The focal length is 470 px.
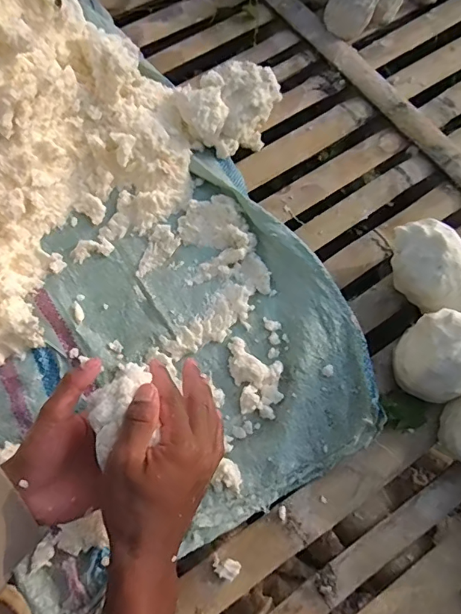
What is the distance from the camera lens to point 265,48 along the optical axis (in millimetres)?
712

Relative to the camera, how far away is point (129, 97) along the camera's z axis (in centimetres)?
58.1

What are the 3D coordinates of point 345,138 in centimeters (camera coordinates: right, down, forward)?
(16.0, -23.7, 66.3)

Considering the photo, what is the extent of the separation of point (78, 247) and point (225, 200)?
0.192m

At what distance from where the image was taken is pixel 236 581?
0.471m

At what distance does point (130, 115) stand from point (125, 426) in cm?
40.7

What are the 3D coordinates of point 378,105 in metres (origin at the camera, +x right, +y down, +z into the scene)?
(0.209, -0.288, 0.676)

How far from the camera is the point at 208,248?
1.935 feet

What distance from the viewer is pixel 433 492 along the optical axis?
1.665 feet

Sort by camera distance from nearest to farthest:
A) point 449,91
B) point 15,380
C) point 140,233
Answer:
1. point 15,380
2. point 140,233
3. point 449,91

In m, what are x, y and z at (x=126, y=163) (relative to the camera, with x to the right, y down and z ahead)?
(-0.134, -0.184, 0.591)

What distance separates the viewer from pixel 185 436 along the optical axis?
0.348 metres

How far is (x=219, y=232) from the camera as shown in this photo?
1.939ft

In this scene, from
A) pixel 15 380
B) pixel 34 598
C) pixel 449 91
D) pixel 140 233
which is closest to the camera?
pixel 34 598

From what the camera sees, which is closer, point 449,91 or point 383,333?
point 383,333

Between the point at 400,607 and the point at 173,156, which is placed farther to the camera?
the point at 173,156

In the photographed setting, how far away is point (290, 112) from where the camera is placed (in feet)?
2.212

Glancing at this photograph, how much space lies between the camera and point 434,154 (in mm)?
646

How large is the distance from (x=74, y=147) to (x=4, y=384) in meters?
0.301

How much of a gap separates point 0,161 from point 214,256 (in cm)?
26.8

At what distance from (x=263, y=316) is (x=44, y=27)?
398 millimetres

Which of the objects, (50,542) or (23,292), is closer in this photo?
(50,542)

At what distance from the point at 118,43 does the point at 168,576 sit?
0.586 meters
